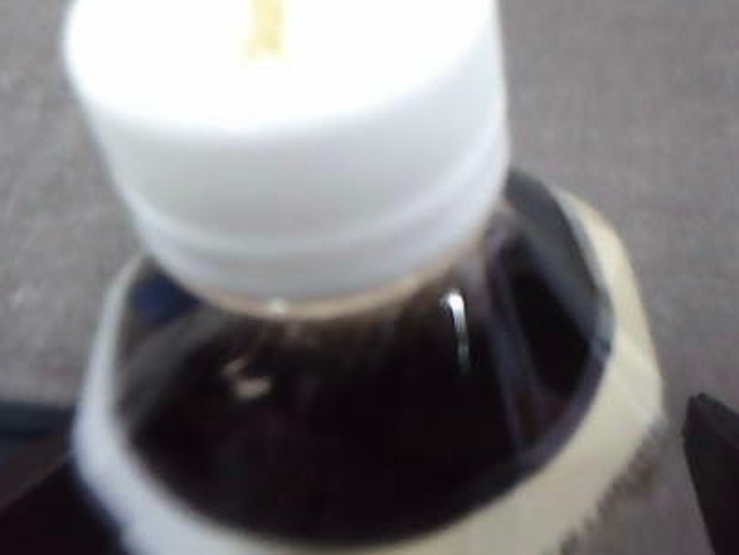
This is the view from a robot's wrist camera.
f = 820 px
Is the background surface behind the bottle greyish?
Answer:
Yes, it is greyish
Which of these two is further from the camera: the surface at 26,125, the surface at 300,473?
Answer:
the surface at 26,125
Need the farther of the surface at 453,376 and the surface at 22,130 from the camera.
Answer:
the surface at 22,130
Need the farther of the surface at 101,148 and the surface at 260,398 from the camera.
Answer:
the surface at 101,148
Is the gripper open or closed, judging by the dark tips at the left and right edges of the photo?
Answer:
It looks open
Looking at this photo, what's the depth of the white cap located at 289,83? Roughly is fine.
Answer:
approx. 5 cm
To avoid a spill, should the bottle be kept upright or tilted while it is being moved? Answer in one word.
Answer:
Upright
